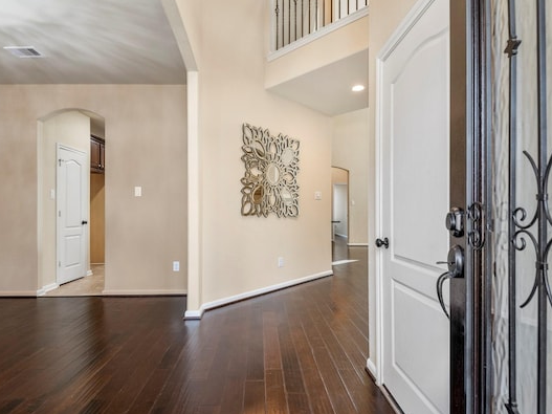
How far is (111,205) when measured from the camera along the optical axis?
12.5 feet

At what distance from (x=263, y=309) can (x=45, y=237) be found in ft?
9.92

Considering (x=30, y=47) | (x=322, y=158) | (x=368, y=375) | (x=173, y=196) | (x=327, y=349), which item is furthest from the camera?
(x=322, y=158)

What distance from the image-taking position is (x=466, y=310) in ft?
2.69

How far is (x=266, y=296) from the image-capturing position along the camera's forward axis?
3.80 metres

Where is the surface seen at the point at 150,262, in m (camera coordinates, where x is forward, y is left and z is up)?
(3.83, 1.56, -0.69)

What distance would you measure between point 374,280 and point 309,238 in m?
2.68

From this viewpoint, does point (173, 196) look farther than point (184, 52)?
Yes

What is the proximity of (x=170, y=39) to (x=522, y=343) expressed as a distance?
3.19 metres

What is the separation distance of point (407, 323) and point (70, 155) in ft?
15.9

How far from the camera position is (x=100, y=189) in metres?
5.94

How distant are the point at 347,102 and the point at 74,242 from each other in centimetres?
443

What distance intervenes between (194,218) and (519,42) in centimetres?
265

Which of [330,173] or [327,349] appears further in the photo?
[330,173]

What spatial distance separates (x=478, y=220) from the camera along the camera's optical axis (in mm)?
783

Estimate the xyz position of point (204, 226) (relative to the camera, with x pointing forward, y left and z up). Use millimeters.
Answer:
(3238, 745, -206)

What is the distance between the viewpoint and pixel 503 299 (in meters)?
0.79

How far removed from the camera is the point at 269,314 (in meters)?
3.11

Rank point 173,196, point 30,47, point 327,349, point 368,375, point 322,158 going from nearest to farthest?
point 368,375, point 327,349, point 30,47, point 173,196, point 322,158

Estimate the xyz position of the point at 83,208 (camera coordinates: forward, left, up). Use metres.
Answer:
(4.79, 3.02, -0.02)

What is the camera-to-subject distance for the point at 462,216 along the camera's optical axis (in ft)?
2.70

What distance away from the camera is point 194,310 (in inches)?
117

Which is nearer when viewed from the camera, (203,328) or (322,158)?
(203,328)
